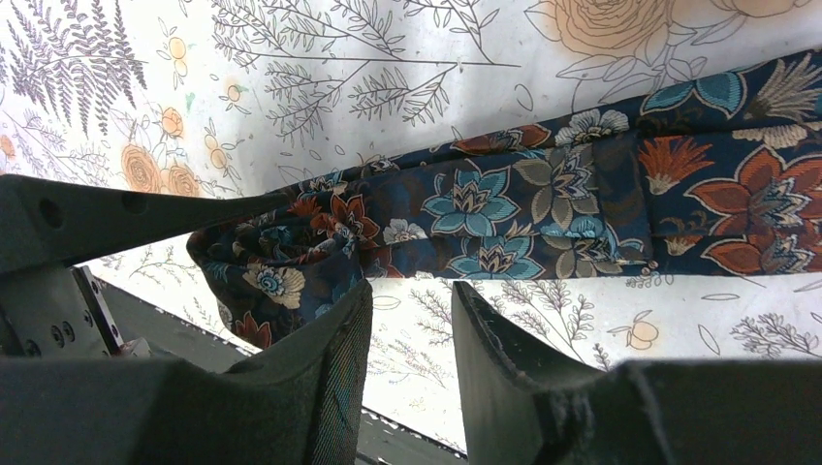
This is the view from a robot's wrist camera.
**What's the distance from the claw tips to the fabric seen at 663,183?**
9.0 centimetres

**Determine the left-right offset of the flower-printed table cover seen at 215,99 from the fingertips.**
left by 10.7 centimetres

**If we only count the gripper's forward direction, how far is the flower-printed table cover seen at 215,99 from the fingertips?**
12.0 centimetres

